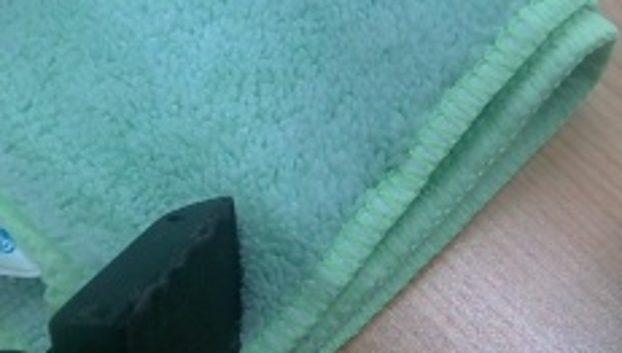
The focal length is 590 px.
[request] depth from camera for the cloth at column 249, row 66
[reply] 4.1in or so.
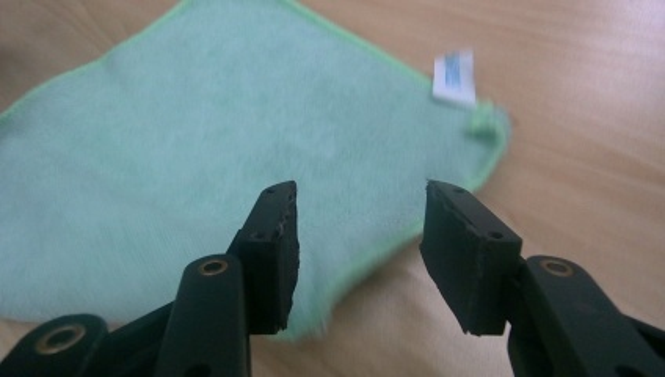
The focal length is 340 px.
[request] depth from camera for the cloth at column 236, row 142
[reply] 7.7in or so.
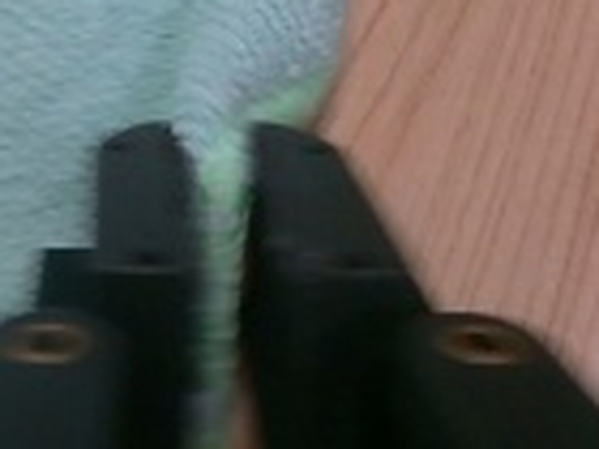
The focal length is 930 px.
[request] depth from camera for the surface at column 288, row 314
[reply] 3.1in or so.
